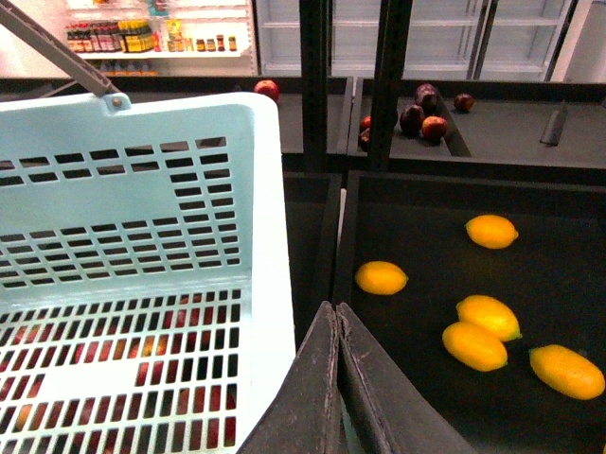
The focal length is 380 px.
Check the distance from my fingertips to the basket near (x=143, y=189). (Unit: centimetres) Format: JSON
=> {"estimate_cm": 28.0}
